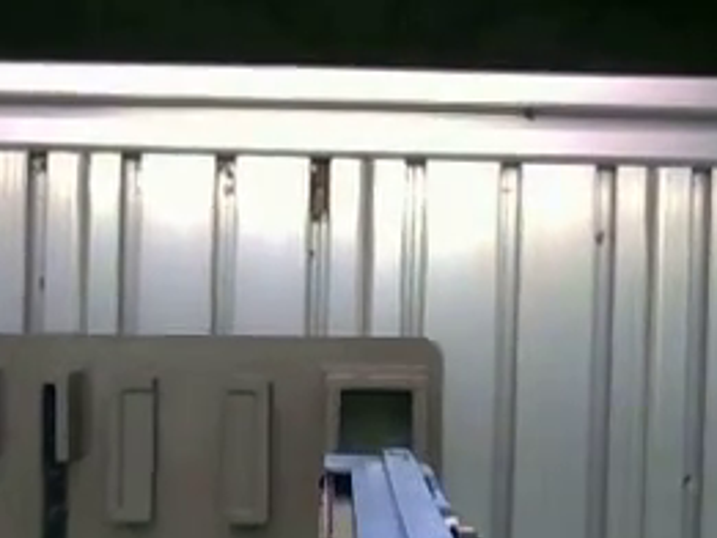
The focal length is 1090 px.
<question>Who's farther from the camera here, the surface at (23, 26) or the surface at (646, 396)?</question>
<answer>The surface at (23, 26) sits farther back.</answer>
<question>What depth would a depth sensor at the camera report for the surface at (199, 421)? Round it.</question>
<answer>Its depth is about 44 centimeters.</answer>
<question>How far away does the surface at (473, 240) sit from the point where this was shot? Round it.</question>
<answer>The camera is 46 centimeters from the surface at (473, 240).</answer>
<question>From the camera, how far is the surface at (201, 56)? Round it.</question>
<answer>I'd estimate 128 centimeters.</answer>
